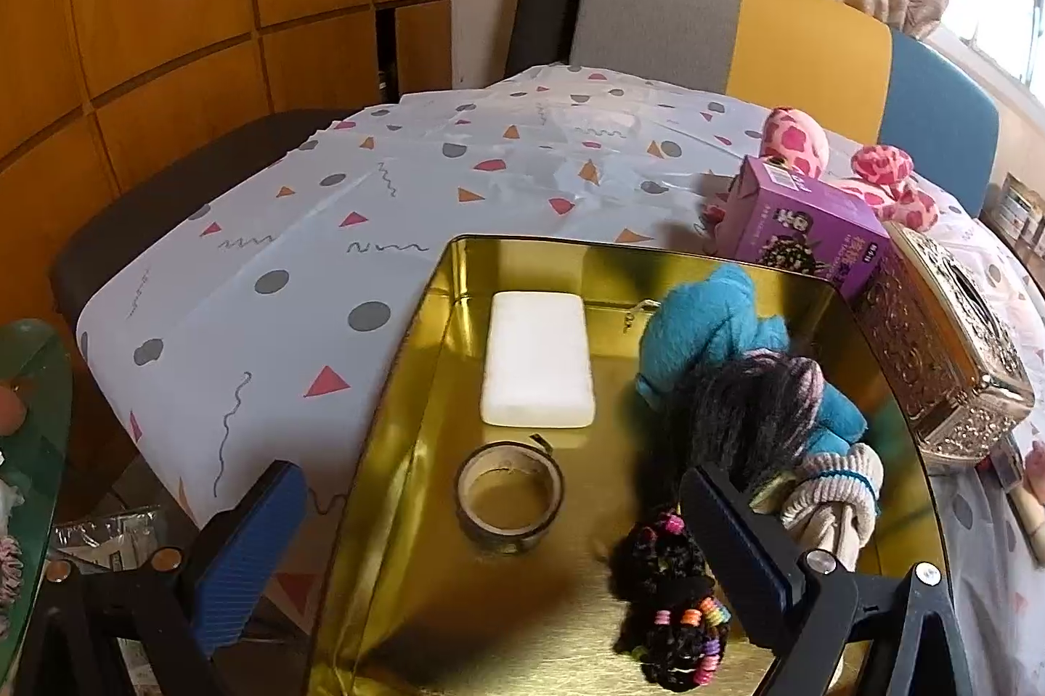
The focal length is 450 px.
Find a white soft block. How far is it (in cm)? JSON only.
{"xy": [539, 381], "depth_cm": 23.5}
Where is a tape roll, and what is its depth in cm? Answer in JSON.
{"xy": [510, 485], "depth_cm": 21.5}
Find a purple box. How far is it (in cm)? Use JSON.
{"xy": [789, 220], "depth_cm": 24.6}
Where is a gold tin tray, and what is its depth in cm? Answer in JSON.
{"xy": [450, 652], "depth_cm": 15.4}
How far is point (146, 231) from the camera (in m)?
0.416
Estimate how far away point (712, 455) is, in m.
0.190
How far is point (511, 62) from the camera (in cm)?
107.9
